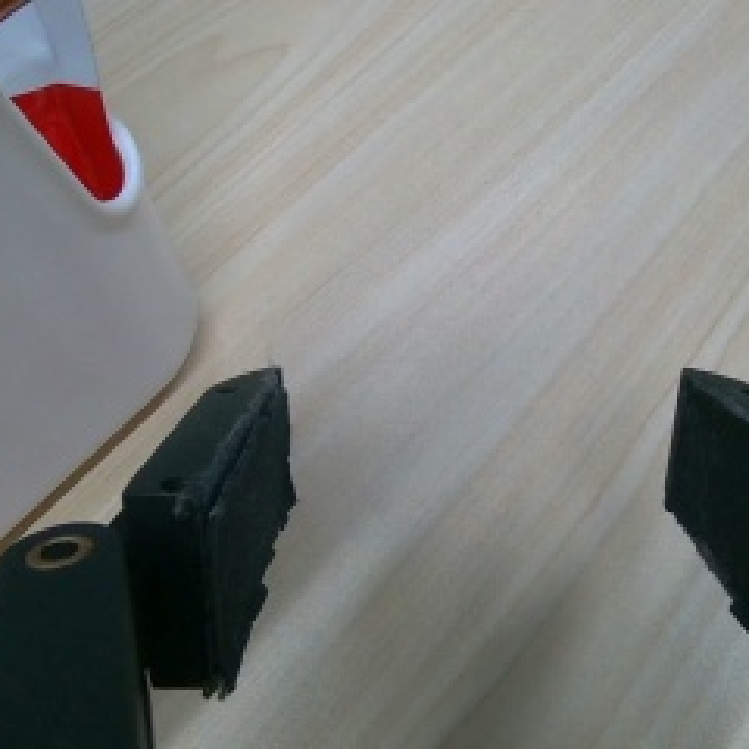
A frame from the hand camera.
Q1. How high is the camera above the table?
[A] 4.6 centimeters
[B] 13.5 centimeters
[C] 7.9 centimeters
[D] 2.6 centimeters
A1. [B] 13.5 centimeters

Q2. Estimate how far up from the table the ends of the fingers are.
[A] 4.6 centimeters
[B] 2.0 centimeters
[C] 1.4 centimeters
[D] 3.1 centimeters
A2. [D] 3.1 centimeters

